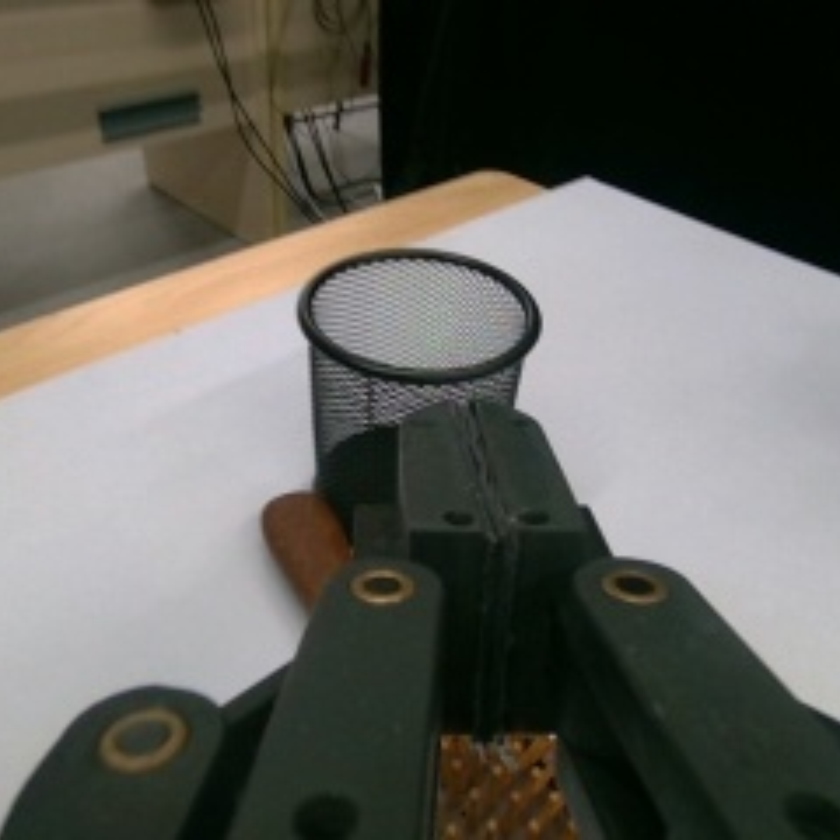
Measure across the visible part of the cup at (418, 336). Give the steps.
True size: about 9.6 cm
Opposite edges: (314, 421), (502, 270)
Size in pixels = sqrt((502 - 314)^2 + (421 - 270)^2) = 241 px
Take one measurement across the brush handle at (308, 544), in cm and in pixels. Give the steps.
True size: about 2.7 cm
Opposite edges: (278, 563), (338, 526)
Size in pixels = sqrt((338 - 278)^2 + (563 - 526)^2) = 70 px
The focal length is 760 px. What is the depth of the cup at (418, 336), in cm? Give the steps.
Depth = focal length * true size / size in pixels = 760 * 9.6 / 241 = 30.3 cm
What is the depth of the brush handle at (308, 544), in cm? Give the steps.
Depth = focal length * true size / size in pixels = 760 * 2.7 / 70 = 29.3 cm
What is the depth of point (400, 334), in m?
0.318
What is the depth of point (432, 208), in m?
0.633
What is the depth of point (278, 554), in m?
0.295
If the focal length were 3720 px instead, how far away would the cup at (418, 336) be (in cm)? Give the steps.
Depth = focal length * true size / size in pixels = 3720 * 9.6 / 241 = 148.2 cm
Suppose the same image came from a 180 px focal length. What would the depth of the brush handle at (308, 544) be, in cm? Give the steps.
Depth = focal length * true size / size in pixels = 180 * 2.7 / 70 = 6.9 cm
